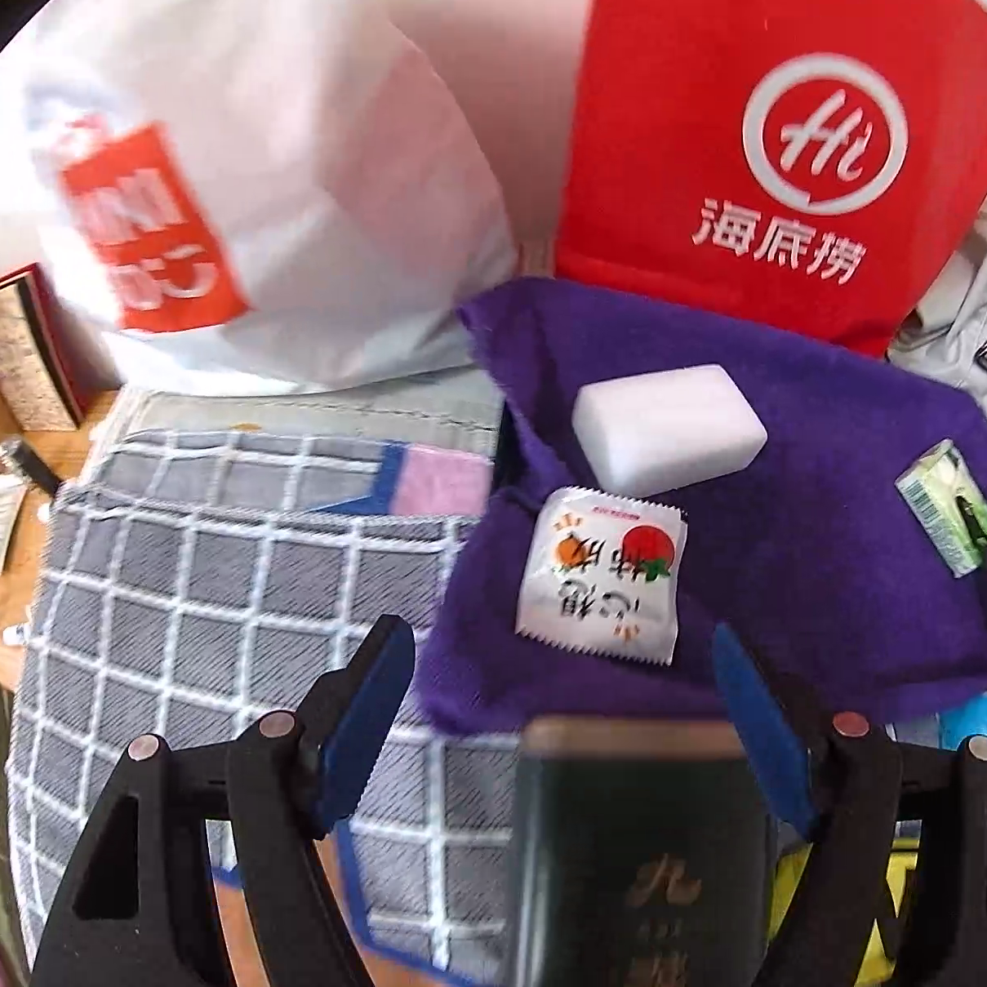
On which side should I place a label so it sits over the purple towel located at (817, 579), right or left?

right

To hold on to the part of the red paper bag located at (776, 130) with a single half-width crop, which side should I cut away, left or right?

left

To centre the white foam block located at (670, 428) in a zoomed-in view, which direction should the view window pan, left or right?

right

